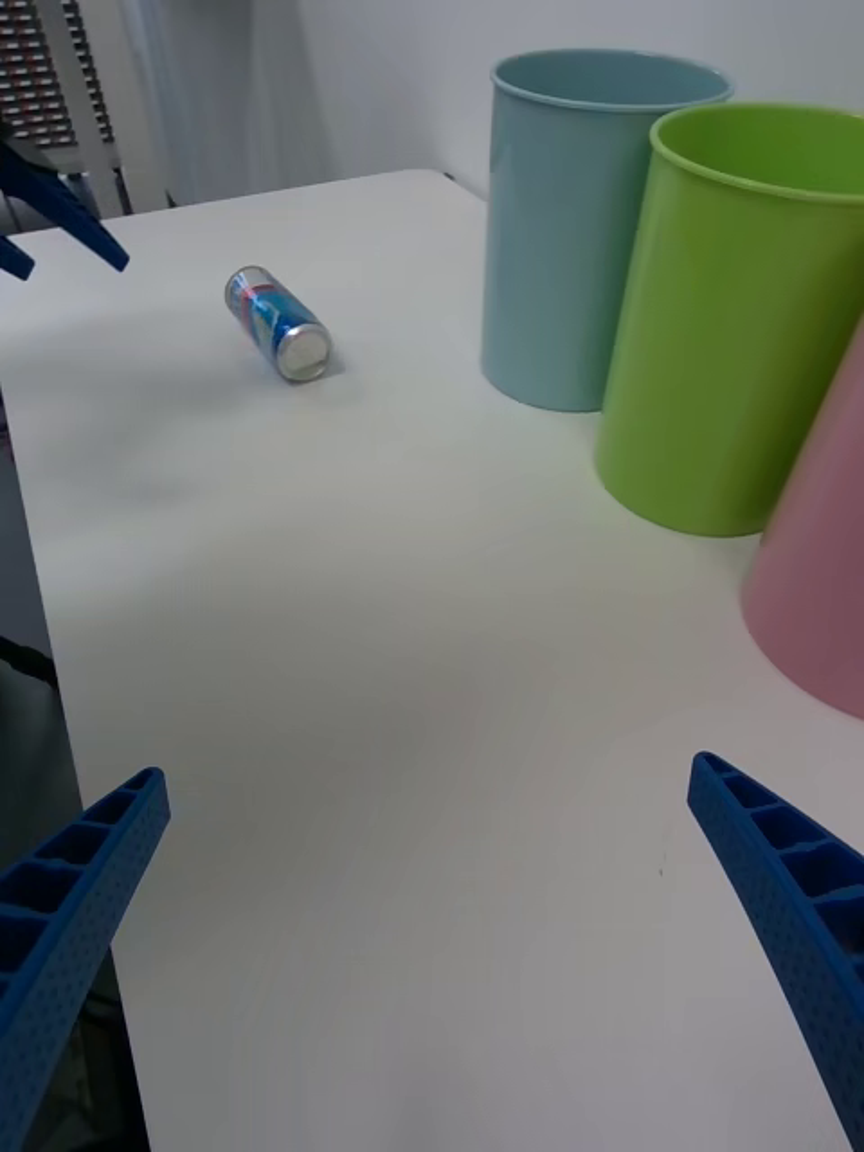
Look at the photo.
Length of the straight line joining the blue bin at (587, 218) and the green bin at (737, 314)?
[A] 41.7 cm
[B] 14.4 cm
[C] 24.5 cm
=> B
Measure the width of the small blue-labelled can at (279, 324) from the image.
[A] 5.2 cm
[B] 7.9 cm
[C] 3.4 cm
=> A
